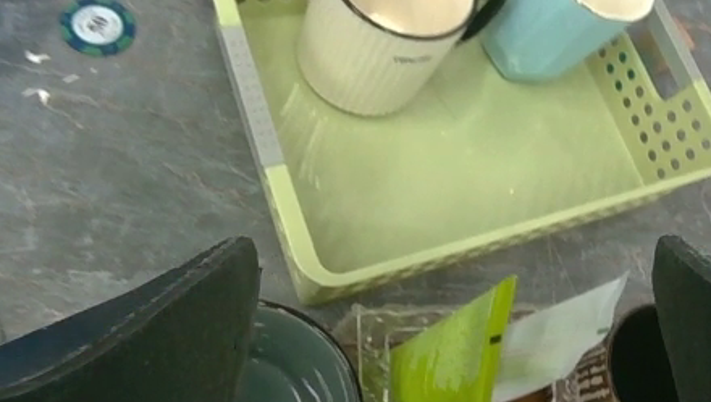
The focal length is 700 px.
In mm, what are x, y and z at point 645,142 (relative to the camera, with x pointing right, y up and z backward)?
(209, 42, -478)

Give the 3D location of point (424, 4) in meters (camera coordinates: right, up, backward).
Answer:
(0.041, 0.116, -0.406)

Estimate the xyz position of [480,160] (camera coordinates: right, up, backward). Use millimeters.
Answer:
(85, 27, -463)

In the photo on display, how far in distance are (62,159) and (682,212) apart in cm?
41.1

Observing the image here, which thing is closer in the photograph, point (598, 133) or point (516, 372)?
point (516, 372)

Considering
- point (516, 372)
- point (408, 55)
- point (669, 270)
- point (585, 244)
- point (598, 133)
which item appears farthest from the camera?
point (598, 133)

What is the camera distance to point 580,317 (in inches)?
9.60

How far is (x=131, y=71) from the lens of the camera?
433 mm

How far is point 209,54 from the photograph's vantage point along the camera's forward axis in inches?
17.70

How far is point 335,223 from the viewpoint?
0.423 metres

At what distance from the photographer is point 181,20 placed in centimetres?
45.3

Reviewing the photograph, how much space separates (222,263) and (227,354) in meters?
0.017

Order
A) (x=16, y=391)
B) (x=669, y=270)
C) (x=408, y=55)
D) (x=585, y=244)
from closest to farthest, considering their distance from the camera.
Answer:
1. (x=16, y=391)
2. (x=669, y=270)
3. (x=408, y=55)
4. (x=585, y=244)

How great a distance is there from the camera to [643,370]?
0.349 meters

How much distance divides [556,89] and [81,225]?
325mm

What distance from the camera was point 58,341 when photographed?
96 millimetres

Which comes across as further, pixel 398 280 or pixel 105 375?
pixel 398 280

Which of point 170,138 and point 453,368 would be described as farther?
point 170,138

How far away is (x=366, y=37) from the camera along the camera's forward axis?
1.236ft

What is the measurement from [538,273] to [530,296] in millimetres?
17

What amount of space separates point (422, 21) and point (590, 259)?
19.6 centimetres

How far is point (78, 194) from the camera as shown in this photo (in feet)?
1.315
